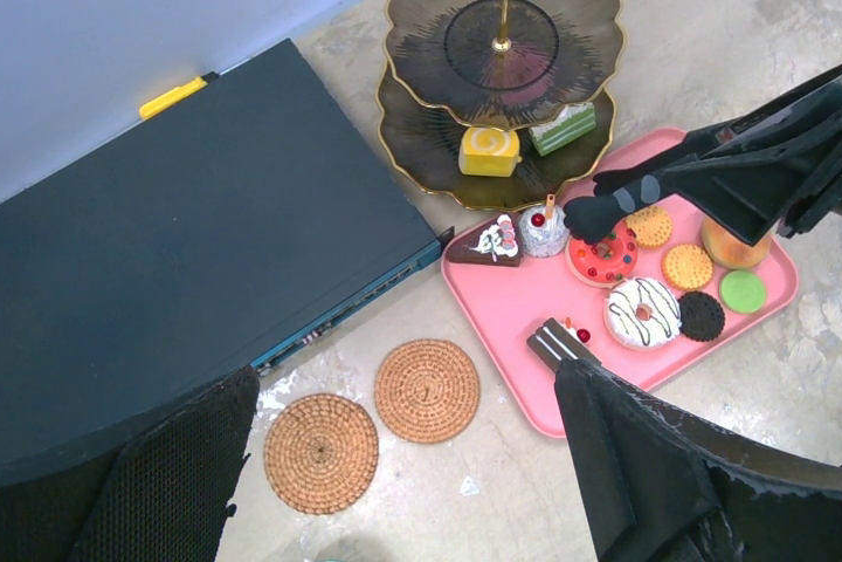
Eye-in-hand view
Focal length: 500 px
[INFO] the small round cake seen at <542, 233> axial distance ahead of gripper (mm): 281
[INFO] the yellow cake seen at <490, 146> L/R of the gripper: right
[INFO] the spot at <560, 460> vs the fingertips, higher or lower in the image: lower
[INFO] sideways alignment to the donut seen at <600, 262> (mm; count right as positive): 159
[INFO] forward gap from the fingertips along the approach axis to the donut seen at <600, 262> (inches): 10
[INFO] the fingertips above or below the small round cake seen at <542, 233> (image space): below
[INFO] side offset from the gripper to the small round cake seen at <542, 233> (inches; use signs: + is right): 4
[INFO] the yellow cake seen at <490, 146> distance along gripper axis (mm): 355
